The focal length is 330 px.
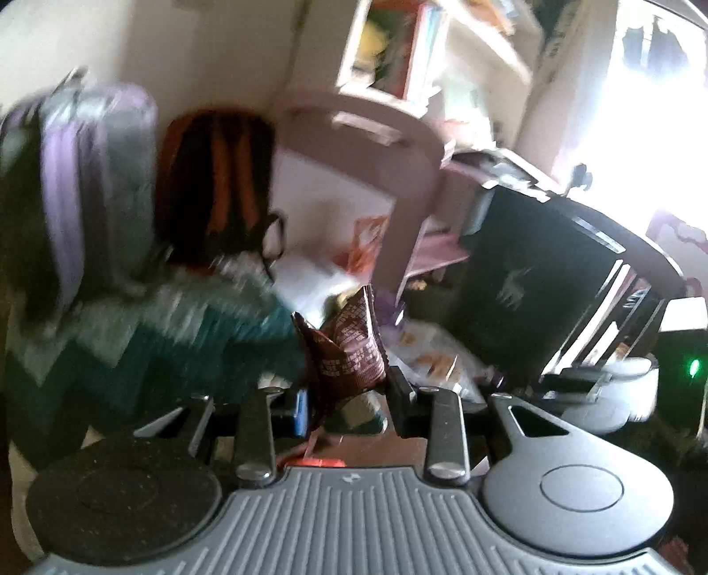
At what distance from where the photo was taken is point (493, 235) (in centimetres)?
44.7

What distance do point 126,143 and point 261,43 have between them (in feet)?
1.408

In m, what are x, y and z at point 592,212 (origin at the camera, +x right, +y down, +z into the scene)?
(0.593, -0.199, 0.641)

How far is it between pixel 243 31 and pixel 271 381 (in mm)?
752

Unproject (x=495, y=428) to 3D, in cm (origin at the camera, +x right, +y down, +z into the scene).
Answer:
(3.9, 3.6, 7.8)

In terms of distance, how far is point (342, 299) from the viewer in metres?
0.924

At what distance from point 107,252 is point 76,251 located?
6.4cm

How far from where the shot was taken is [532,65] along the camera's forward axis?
3.602ft

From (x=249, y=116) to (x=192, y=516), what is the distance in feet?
2.591

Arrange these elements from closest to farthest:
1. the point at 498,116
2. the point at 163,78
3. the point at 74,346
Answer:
the point at 74,346 < the point at 163,78 < the point at 498,116

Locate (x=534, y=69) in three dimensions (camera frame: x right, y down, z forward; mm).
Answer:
(853, -1046, 1104)

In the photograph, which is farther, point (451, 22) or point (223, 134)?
point (451, 22)

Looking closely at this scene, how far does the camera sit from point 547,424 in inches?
2.87

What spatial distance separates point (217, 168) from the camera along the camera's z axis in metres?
0.646

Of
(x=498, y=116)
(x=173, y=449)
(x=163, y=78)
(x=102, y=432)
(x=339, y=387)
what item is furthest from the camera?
(x=498, y=116)

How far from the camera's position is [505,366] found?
18.34 inches

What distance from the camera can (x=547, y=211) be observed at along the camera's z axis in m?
0.371

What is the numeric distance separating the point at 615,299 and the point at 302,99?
2.761ft

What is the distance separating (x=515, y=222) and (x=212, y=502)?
0.466 meters

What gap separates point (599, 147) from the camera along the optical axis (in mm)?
1218

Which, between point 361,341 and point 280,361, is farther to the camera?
point 280,361

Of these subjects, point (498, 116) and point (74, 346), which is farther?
point (498, 116)

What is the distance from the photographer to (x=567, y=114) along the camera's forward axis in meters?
1.144
